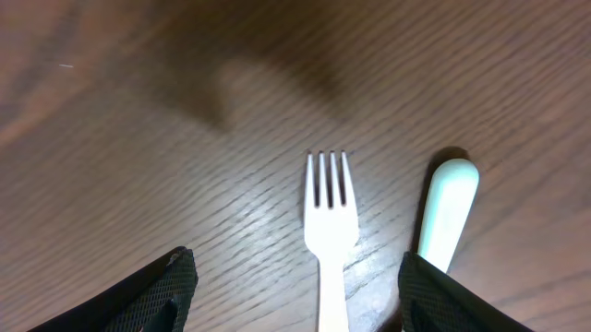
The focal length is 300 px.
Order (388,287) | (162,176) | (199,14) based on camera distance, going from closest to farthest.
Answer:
(199,14), (162,176), (388,287)

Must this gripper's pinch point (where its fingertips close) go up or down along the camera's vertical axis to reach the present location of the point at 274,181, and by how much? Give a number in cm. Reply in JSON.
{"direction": "up", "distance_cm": 2.7}

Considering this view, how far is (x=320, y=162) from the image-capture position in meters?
0.139

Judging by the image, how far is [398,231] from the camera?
156 mm

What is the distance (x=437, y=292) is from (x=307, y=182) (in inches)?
3.12

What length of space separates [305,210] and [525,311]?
155 mm

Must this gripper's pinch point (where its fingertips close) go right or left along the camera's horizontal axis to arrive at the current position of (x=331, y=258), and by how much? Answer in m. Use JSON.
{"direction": "right", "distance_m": 0.021}

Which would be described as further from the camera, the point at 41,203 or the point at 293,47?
the point at 41,203

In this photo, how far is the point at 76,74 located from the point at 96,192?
0.177 feet

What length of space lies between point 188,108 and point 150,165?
0.110 ft

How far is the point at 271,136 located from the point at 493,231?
12.9cm

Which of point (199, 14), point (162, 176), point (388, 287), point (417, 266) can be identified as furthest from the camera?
point (388, 287)

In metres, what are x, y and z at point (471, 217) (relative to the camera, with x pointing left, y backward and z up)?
(-0.093, -0.155, -0.027)

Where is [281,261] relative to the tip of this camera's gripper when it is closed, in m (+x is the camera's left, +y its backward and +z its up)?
(0.006, -0.066, -0.017)

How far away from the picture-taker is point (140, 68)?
123mm

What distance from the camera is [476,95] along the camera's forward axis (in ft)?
0.432

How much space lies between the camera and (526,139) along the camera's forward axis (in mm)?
140

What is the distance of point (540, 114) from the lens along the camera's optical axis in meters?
0.136

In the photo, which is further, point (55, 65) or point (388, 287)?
point (388, 287)

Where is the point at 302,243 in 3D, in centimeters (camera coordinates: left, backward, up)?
(-0.5, -15.7, -4.1)

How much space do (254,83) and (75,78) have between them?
0.074 meters

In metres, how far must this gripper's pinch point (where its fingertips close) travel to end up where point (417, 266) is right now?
0.037

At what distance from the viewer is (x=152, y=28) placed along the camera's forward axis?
117 mm

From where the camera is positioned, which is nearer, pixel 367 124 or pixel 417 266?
pixel 417 266

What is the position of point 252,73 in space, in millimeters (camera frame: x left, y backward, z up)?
(17, -125, 38)

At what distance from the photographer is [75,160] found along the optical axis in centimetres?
13.5

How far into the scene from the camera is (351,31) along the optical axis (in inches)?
4.75
